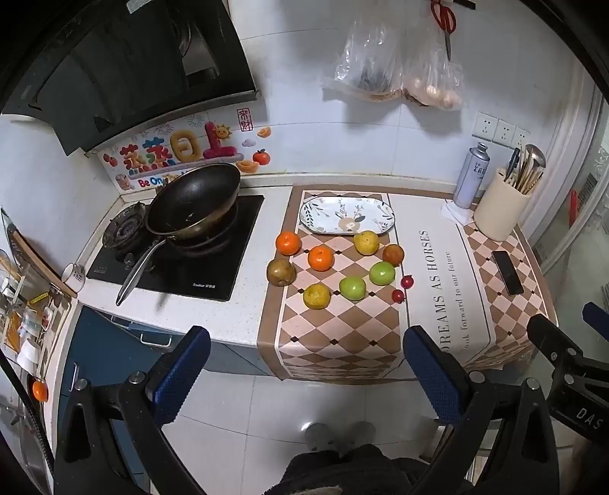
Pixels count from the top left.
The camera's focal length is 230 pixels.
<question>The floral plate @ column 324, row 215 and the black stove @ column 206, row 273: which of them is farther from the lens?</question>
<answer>Probably the floral plate.</answer>
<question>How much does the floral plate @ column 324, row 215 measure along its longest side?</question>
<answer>It's about 28.2cm long.</answer>
